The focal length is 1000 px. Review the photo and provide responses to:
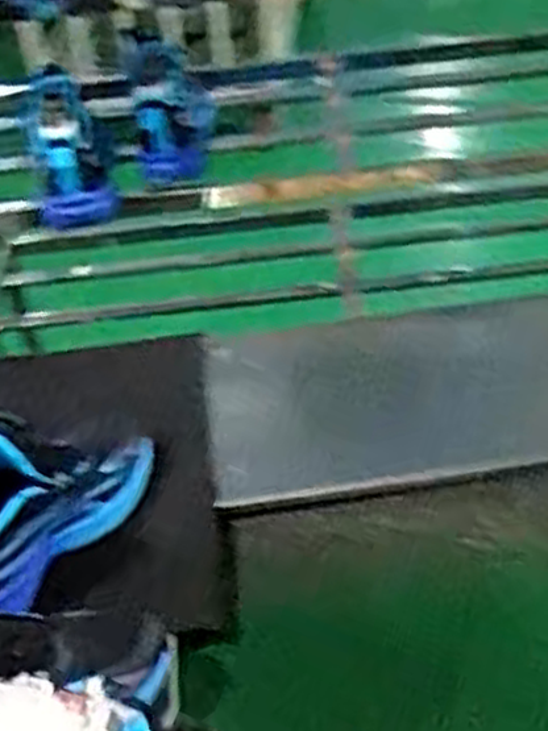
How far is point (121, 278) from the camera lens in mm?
1384

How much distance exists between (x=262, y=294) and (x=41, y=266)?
1.042 feet

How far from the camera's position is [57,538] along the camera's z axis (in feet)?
2.823

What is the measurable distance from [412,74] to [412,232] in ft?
0.740

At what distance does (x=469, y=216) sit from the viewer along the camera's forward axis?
1.407 meters

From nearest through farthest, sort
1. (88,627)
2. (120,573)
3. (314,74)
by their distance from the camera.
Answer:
(88,627) < (120,573) < (314,74)

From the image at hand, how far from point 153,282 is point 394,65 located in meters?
0.431

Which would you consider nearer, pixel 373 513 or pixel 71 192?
pixel 373 513

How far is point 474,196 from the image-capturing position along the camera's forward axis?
1400 millimetres

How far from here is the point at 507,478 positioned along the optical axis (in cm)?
90.9

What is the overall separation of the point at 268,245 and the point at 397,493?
1.937 feet

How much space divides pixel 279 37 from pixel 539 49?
1.569m

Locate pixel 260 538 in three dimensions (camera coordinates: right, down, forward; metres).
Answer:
(-0.013, 0.159, 0.915)

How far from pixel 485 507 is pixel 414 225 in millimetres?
607

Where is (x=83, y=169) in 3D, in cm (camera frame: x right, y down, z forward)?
(-19.5, -20.1, 104.4)

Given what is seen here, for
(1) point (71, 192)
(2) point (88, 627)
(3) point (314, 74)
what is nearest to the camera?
(2) point (88, 627)

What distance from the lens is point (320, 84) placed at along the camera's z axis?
4.181ft

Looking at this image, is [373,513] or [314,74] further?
[314,74]

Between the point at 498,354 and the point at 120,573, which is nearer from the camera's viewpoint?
the point at 120,573

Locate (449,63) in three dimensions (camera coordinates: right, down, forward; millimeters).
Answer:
(226, -386, 1290)

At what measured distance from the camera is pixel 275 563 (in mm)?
920

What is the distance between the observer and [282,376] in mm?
1035

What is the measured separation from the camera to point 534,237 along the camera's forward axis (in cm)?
137.4
